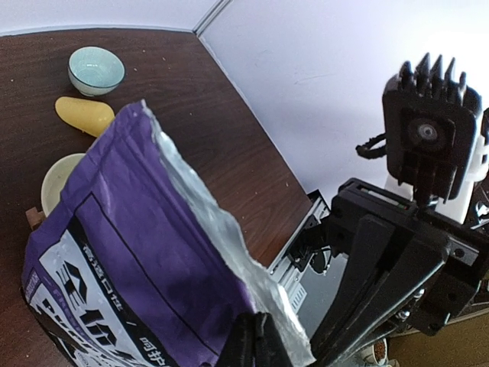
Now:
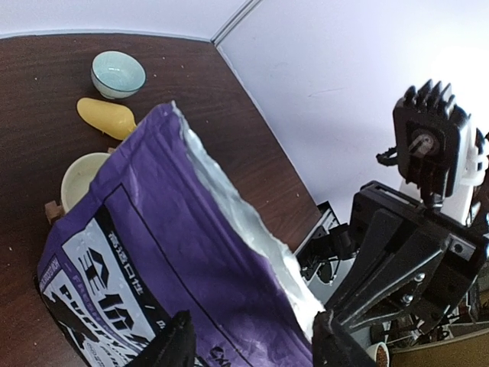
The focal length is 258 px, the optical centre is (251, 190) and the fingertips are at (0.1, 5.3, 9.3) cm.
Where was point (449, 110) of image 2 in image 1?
[463, 93]
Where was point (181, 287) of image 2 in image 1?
[162, 302]
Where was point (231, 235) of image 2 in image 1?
[211, 248]
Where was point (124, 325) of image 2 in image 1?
[108, 341]
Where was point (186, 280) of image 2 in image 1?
[168, 295]
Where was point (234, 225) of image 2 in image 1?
[213, 237]
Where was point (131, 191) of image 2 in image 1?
[102, 200]
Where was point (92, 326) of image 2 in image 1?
[79, 340]
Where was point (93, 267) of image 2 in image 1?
[71, 282]
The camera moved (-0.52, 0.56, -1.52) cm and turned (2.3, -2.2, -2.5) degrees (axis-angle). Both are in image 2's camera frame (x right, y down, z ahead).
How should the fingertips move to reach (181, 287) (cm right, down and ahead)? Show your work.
Match in image 1: (162, 302)
Lens distortion: too large to triangulate
Depth ~ 11.4 cm
Right of the camera ~ -3.3 cm
Down from the camera ~ 4.6 cm
From the fingertips = (right, down, depth) - fingertips = (-3.3, 4.6, 11.4) - (0.1, 5.3, 9.3) = (-3.4, -0.7, 2.1) cm
Between the fingers? no
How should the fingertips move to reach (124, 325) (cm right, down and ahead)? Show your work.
Match in image 1: (108, 341)
Lens distortion: too large to triangulate
Depth ~ 13.5 cm
Right of the camera ~ -8.0 cm
Down from the camera ~ 8.5 cm
From the fingertips = (right, down, depth) - fingertips = (-8.0, 8.5, 13.5) - (0.1, 5.3, 9.3) = (-8.1, 3.2, 4.2) cm
Between the fingers? no
